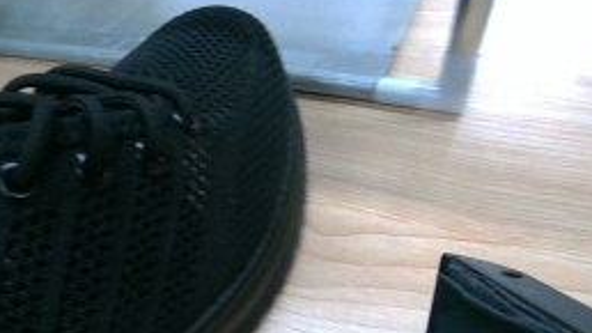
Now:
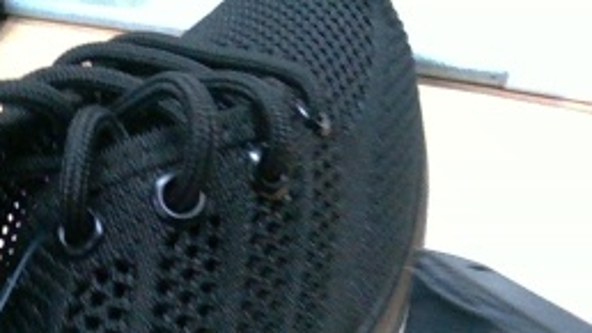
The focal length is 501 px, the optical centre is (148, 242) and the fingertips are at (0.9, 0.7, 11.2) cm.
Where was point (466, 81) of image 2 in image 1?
[346, 96]
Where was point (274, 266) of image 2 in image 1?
[153, 222]
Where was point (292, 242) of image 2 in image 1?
[167, 206]
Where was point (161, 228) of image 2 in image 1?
[78, 191]
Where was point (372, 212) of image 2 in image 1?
[238, 189]
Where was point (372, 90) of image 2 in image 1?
[244, 102]
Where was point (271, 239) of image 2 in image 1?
[151, 203]
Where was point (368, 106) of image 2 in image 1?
[238, 114]
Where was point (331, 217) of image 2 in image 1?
[201, 190]
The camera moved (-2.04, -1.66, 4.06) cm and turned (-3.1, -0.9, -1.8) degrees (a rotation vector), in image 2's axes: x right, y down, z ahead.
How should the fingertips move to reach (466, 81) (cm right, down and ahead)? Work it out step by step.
Same point in image 1: (346, 96)
Lens distortion: small
With the camera's turn undone = (346, 96) rotated by (3.1, 0.9, 1.8) degrees = (364, 72)
Disparity in x = 364 - 466 = -102 px
Pixels from centre = 364 - 148 = 216 px
Depth = (focal length * move right - pixels from centre * move ahead) / disparity = (501 * (-2.04) - 216 * 4.06) / (-102) = (-1022.04 - 876.96) / (-102) = -1899 / (-102) = 18.6 cm
Right of the camera ≈ 12.0 cm
Down from the camera ≈ -6.1 cm
Offset = (right, down, depth) - fingertips = (12.0, -6.1, 18.6) - (0.9, 0.7, 11.2) = (11.1, -6.8, 7.4) cm
Would closing now pinch that exact spot? no
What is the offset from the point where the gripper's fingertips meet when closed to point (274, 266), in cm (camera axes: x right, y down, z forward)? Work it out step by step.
Same point in image 1: (153, 222)
Lens distortion: small
With the camera's turn undone = (153, 222) rotated by (3.1, 0.9, 1.8) degrees = (162, 195)
Disparity in x = 162 - 274 = -112 px
Pixels from centre = 162 - 148 = 14 px
Depth = (focal length * move right - pixels from centre * move ahead) / disparity = (501 * (-2.04) - 14 * 4.06) / (-112) = (-1022.04 - 56.84) / (-112) = -1078.88 / (-112) = 9.6 cm
Right of the camera = (x - centre x) * depth / focal length = (274 - 148) * 9.6 / 501 = 2.4 cm
Down from the camera = (y - centre y) * depth / focal length = (266 - 242) * 9.6 / 501 = 0.5 cm
Offset = (right, down, depth) - fingertips = (2.4, 0.5, 9.6) - (0.9, 0.7, 11.2) = (1.5, -0.2, -1.6) cm
Would closing now pinch that exact spot? yes
